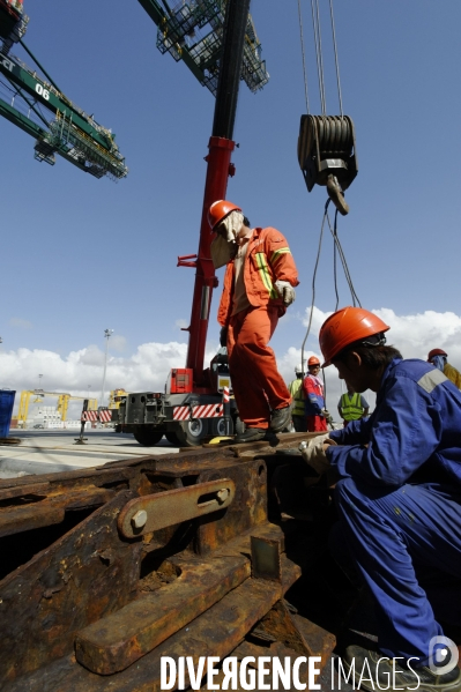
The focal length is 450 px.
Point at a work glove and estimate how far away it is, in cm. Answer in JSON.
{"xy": [317, 453], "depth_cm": 192.4}
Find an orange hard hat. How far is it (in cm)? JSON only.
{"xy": [348, 330], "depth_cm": 202.1}
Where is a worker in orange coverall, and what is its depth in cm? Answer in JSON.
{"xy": [252, 315], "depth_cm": 288.0}
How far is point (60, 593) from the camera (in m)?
1.146
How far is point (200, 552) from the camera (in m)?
1.587
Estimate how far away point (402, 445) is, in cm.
158.9
